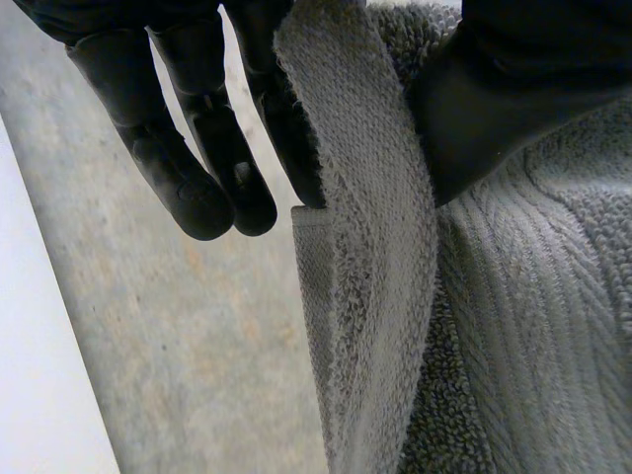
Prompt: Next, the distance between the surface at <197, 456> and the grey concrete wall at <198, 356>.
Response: That's roughly 154 millimeters.

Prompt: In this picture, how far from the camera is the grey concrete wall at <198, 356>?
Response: Looks like 640 millimeters.

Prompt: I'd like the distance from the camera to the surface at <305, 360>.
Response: 657 millimeters.

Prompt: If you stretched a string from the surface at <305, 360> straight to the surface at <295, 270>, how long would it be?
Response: ~156 millimeters

